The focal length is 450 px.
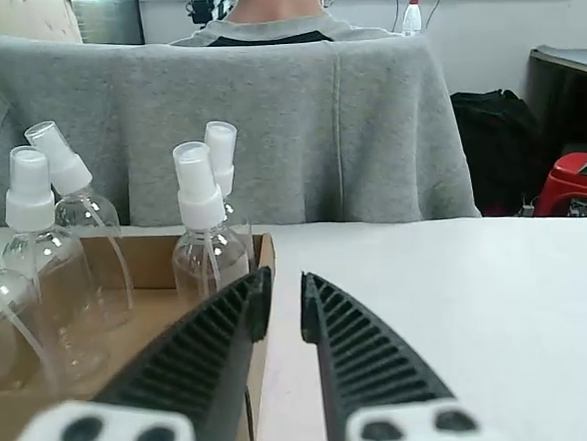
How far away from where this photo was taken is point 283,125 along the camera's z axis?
417mm

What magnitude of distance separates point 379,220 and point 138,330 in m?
0.249

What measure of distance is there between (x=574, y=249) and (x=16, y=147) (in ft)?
1.841

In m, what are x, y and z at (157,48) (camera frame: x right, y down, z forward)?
(-0.119, -0.150, 0.398)

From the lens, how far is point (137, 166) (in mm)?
450

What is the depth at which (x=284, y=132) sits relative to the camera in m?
0.420

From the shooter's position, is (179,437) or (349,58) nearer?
(179,437)

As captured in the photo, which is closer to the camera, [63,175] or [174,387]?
[174,387]

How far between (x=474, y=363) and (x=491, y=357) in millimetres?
13

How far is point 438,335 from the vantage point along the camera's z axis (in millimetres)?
305

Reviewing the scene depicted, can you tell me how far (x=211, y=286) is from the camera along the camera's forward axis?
0.264 meters

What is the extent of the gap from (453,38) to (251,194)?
1686 millimetres

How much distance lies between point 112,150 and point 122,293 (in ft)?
0.608

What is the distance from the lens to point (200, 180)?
0.813ft

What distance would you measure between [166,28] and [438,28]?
1.088 meters

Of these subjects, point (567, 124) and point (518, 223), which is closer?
point (518, 223)

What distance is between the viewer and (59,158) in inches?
10.60

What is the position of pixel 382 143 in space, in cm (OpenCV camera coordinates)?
(8.6, -7.4, 43.2)

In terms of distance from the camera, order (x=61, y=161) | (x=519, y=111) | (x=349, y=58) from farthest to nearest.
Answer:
(x=519, y=111)
(x=349, y=58)
(x=61, y=161)

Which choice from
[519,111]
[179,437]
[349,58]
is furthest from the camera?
[519,111]

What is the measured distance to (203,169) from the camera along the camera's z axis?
24.7 cm

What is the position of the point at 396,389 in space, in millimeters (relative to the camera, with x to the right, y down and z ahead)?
(20, 33, 87)

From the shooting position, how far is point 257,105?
40.8 centimetres
